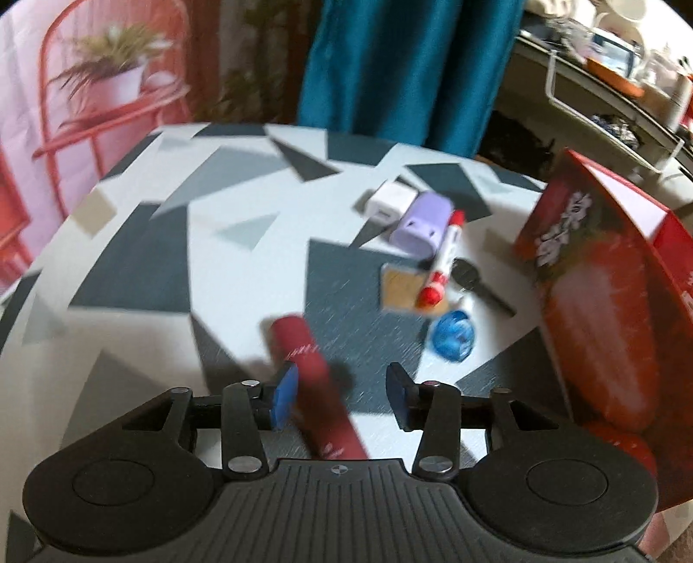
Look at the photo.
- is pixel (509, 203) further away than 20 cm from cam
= Yes
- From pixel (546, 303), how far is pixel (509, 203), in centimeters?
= 19.9
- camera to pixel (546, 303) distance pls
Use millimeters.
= 266
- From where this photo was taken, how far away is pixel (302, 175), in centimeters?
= 35.6
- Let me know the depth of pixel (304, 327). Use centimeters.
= 19.8
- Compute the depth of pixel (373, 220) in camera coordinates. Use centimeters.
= 31.5
